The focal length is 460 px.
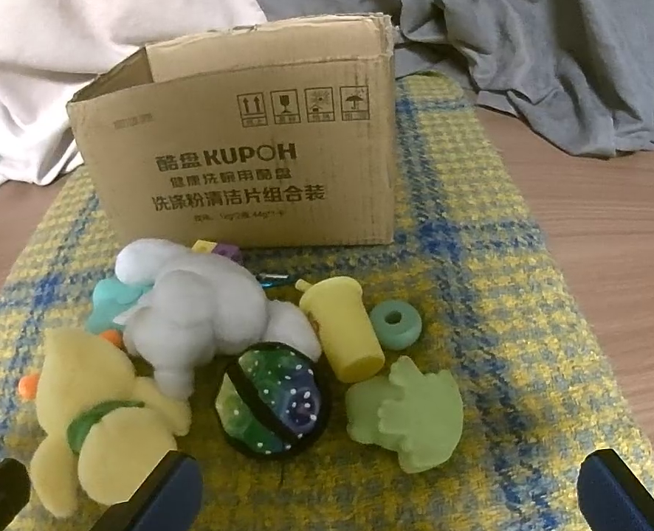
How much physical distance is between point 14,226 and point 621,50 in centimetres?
74.5

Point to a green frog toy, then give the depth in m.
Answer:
(409, 420), 0.207 m

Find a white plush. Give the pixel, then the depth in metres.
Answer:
(198, 310), 0.249 metres

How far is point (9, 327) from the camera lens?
345 millimetres

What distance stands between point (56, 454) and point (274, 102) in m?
0.245

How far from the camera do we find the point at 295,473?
8.90 inches

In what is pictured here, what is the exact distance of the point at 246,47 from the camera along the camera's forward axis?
382mm

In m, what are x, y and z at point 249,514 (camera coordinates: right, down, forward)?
(-0.045, 0.128, 0.211)

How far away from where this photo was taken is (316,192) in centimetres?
31.7

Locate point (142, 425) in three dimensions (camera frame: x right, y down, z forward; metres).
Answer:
(-0.097, 0.079, 0.210)

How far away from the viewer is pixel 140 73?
382 mm

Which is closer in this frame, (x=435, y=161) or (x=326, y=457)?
(x=326, y=457)

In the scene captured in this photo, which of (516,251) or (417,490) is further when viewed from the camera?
(516,251)

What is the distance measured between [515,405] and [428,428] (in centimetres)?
6.4

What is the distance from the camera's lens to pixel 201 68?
39.7 cm

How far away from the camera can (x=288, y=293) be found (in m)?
0.327

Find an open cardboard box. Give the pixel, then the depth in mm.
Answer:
(249,162), 304 mm

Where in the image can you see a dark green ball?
(272,400)

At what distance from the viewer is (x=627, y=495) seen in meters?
0.068

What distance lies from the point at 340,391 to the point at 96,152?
0.246 meters

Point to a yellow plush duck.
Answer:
(102, 405)

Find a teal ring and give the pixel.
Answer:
(396, 324)
